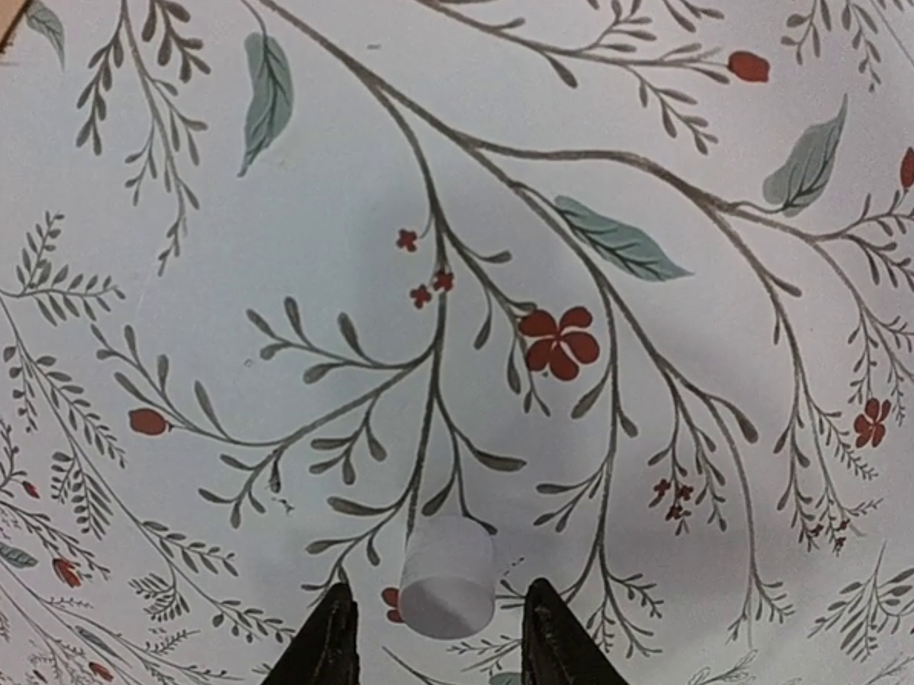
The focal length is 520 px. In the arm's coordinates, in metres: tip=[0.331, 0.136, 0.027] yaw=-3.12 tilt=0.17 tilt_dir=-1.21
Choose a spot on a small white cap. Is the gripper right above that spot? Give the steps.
Small white cap: pixel (448, 584)
Spot straight below the gripper: (438, 598)
Gap right in the image ≈ 0.002 m
Gap up in the image ≈ 0.004 m
Image right, in the arm's axes = (cos(yaw), sin(yaw)) = (cos(-3.12), sin(-3.12)) = (-1.000, -0.022)
Image up, in the arm's axes = (-sin(yaw), cos(yaw)) = (0.022, -1.000)
Move = gap right * image right + gap up * image up = 0.002 * (-1.000, -0.022) + 0.004 * (0.022, -1.000) = (-0.002, -0.004) m
Goal = tip + move = (0.331, 0.136) + (-0.002, -0.004) = (0.329, 0.132) m
Distance to move = sqrt((-0.002)^2 + (-0.004)^2) = 0.004 m
Lined up (within 0.02 m)? 0.004 < 0.02, so yes
